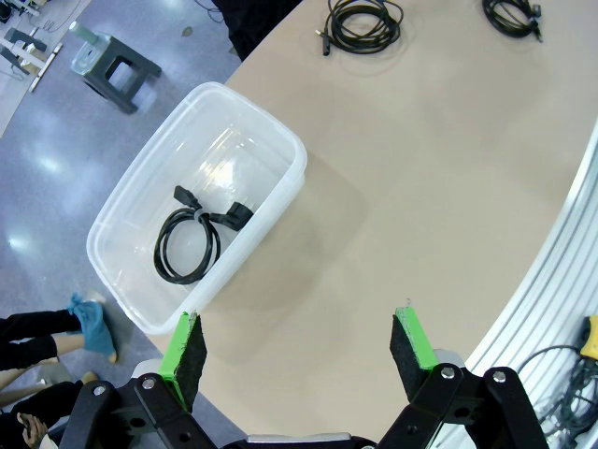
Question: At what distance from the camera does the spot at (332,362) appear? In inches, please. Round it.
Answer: 18in.

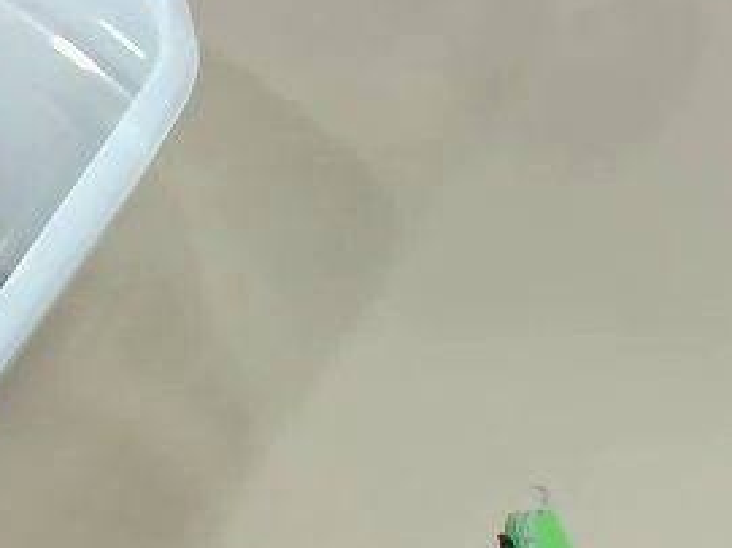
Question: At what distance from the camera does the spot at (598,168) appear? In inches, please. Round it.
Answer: 17in.

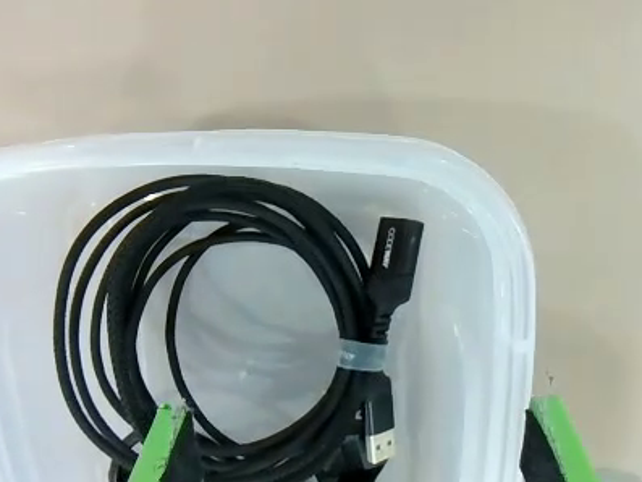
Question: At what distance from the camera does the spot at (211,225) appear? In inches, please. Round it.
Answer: 10in.

